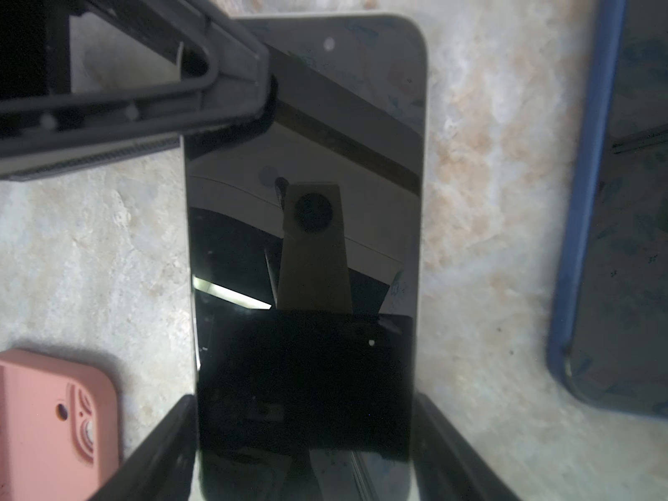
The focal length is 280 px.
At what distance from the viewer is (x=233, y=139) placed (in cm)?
7.9

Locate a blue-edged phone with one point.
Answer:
(651,216)

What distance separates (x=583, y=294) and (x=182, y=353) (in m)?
0.136

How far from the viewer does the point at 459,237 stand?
0.311 feet

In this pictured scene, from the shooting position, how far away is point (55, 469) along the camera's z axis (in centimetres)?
12.3

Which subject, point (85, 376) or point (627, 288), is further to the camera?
point (85, 376)

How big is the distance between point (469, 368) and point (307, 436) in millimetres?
57

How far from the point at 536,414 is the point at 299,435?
76 mm

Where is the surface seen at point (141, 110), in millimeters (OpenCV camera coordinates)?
(-43, -29, 58)

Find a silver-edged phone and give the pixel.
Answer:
(305,259)

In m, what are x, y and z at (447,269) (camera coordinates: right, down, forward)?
(0.036, 0.006, 0.096)

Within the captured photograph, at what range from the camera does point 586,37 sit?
0.087 m

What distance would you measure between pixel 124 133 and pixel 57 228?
0.096 metres

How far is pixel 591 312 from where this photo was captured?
8.6cm

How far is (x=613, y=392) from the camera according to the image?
87 millimetres

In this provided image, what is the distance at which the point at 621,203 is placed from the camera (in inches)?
3.24

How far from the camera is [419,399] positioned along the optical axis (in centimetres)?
9.1

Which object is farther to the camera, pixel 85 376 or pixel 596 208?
pixel 85 376
